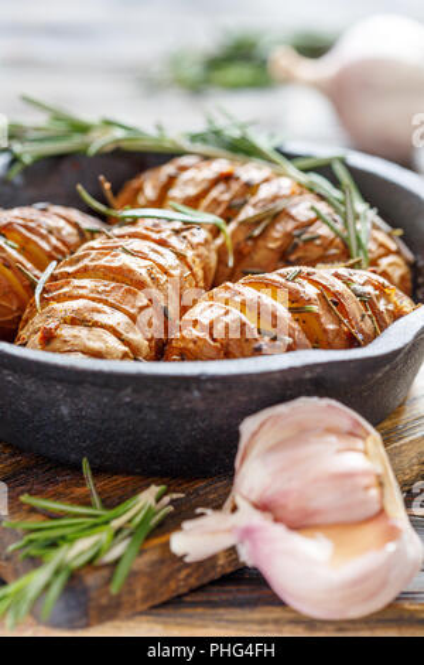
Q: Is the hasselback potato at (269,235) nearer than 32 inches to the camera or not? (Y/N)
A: Y
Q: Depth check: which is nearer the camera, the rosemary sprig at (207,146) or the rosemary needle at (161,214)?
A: The rosemary needle
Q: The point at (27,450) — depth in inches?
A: About 12.6 inches
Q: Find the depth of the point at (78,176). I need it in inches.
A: About 16.3 inches
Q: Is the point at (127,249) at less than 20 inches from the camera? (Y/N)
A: Y
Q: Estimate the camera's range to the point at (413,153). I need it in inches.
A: About 20.9 inches
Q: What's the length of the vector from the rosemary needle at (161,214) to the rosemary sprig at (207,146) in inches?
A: About 3.0 inches
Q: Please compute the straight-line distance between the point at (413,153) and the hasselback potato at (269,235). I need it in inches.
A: About 7.4 inches
